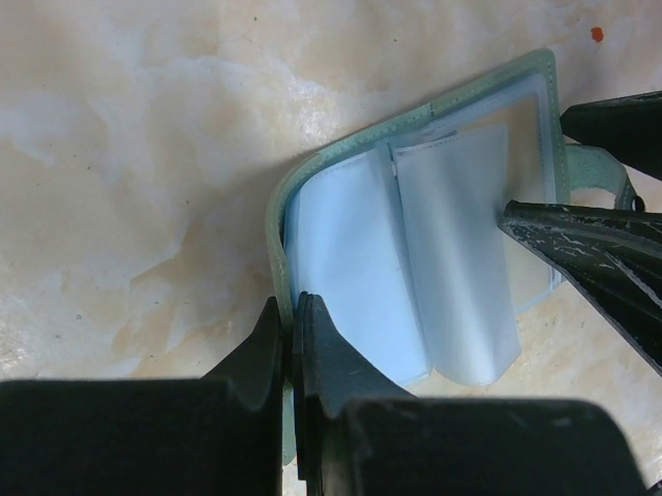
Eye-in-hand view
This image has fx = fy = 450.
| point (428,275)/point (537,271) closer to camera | point (428,275) |
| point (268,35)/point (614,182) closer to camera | point (268,35) |
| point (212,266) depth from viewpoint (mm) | 144 |
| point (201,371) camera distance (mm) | 154 |
